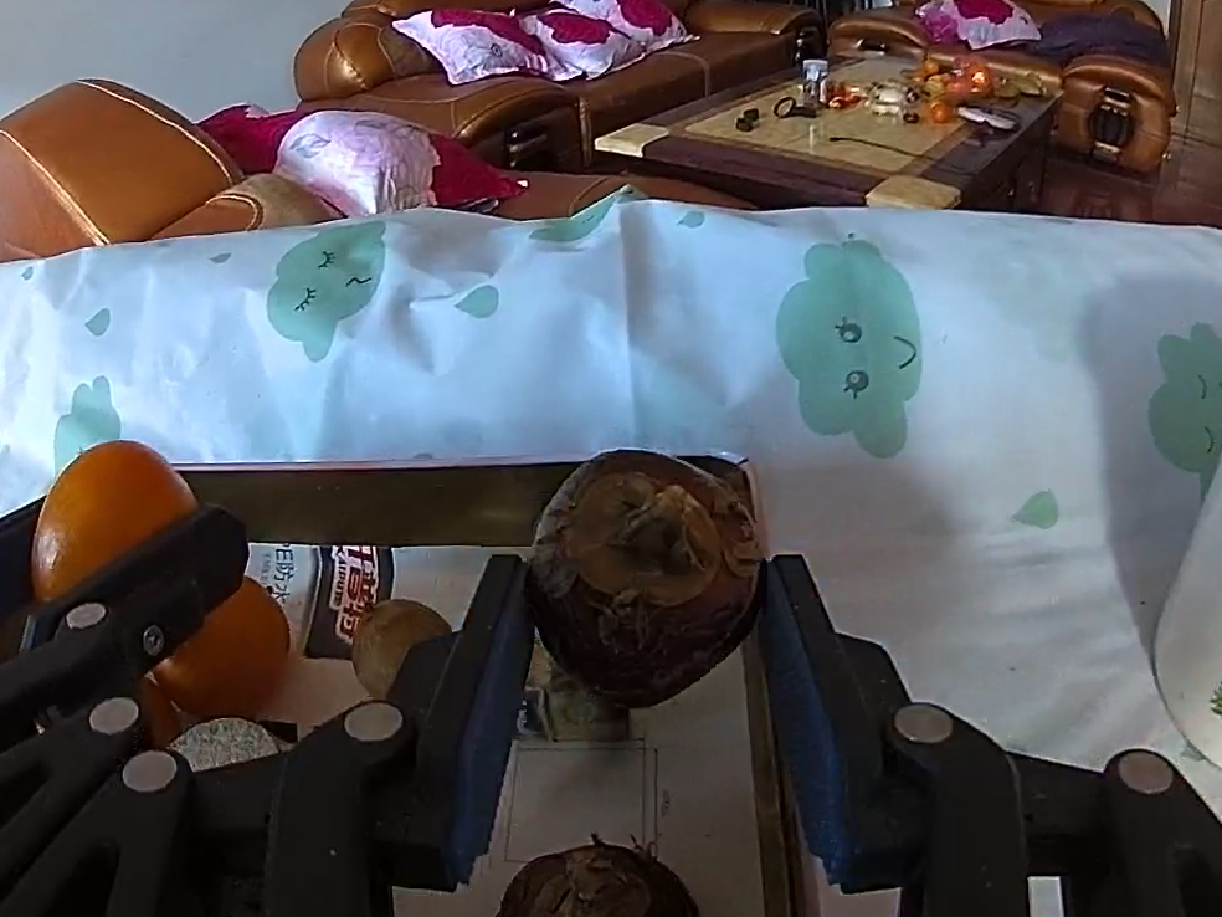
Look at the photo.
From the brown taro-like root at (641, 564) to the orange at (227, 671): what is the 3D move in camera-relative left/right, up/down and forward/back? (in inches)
3.7 inches left, then 1.5 inches down, then 1.3 inches forward.
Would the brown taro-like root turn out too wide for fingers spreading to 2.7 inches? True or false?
False.
